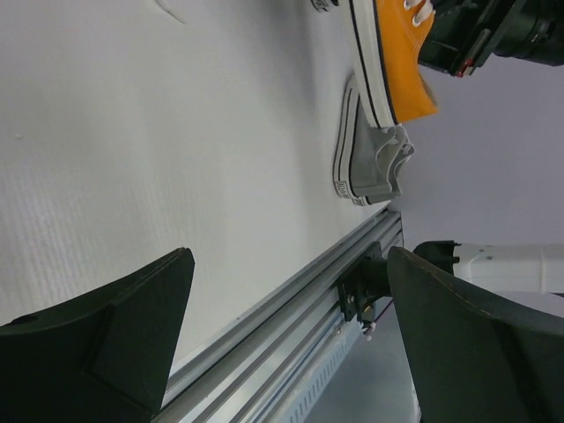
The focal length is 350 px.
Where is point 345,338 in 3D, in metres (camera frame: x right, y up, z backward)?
(0.087, -0.189, -0.511)

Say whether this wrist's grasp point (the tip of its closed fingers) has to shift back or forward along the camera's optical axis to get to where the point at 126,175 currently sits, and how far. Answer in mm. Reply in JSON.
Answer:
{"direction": "forward", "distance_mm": 72}

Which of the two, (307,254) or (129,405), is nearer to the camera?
(129,405)

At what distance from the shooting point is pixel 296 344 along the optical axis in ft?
1.312

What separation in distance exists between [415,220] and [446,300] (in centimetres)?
78.3

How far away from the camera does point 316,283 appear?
0.456 meters

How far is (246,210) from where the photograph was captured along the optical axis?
1.074 feet

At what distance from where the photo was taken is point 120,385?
0.088 meters

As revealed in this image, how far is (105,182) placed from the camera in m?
0.208

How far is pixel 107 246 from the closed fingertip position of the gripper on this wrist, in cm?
12.5

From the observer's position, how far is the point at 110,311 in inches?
3.28

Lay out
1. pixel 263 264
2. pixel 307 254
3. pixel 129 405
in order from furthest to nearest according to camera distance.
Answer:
pixel 307 254 > pixel 263 264 > pixel 129 405

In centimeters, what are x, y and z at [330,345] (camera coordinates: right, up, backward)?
(5.9, -18.2, -46.9)

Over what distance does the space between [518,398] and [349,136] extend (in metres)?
0.480

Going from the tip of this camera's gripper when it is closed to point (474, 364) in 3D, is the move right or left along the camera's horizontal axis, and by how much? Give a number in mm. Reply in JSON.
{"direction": "right", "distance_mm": 42}

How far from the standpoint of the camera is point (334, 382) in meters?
0.482

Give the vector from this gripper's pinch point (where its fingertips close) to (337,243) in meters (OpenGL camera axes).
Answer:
(0.075, -0.028, -0.369)

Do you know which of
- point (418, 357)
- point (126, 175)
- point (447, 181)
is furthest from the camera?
point (447, 181)

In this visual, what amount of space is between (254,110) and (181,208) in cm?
13.7

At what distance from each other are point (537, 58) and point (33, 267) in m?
0.458

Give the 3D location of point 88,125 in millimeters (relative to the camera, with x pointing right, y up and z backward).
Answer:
(-116, 51, -200)

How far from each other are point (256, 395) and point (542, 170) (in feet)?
2.283

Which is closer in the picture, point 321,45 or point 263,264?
point 263,264

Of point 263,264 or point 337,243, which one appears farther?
point 337,243

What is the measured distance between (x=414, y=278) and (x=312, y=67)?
405mm

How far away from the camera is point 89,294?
0.094 meters

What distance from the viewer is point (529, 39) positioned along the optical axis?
0.328m
